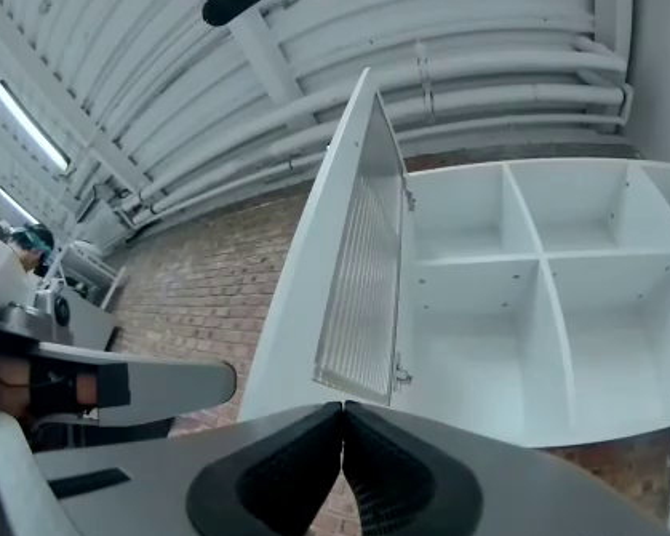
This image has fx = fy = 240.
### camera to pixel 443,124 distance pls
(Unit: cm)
I'd estimate 105.1 cm.

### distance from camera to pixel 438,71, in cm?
Around 83.0 cm.

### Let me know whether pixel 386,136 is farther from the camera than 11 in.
Yes

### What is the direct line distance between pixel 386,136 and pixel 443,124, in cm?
Close to 84.4 cm.

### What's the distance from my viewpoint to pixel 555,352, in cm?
Depth: 29.6 cm.

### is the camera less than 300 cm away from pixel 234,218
Yes

